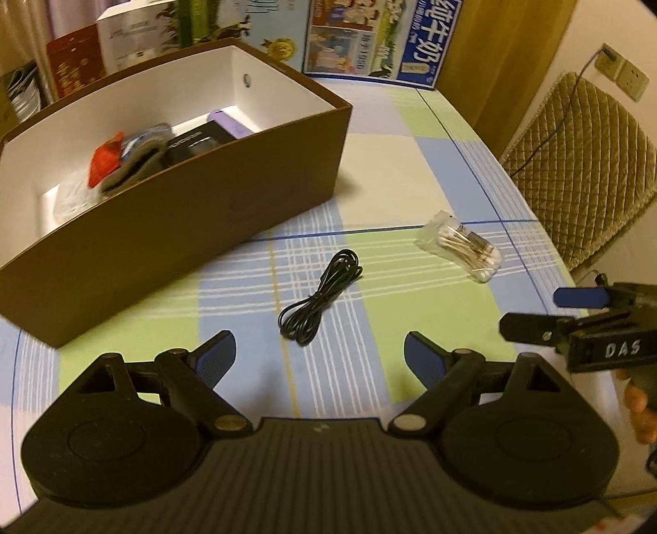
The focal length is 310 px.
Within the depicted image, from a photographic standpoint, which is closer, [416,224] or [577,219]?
[416,224]

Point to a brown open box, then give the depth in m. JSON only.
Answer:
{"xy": [214, 205], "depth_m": 0.224}

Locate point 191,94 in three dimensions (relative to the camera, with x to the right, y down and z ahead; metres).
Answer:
(-0.181, -0.232, 0.353)

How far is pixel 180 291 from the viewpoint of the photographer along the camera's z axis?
0.255m

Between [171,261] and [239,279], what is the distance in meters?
0.064

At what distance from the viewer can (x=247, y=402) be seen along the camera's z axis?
0.211 meters

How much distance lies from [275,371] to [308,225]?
0.150 m

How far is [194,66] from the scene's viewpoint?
323 millimetres

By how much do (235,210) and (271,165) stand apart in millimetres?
48

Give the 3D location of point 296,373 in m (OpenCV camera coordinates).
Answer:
(-0.019, 0.089, 0.229)

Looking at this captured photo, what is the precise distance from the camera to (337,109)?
230 millimetres

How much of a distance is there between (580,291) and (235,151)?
11.88 inches

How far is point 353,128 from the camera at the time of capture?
418mm

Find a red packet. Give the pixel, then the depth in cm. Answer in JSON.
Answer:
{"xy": [107, 158], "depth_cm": 25.6}

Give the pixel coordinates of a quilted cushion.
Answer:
(582,164)

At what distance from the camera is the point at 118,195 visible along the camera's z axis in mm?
155

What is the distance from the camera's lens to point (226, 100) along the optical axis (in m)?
0.400

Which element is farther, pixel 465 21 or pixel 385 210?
pixel 465 21

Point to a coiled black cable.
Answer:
(320, 299)

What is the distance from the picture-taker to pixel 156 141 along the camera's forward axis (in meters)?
0.255

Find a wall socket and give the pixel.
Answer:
(616, 67)

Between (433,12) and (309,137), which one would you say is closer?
(309,137)
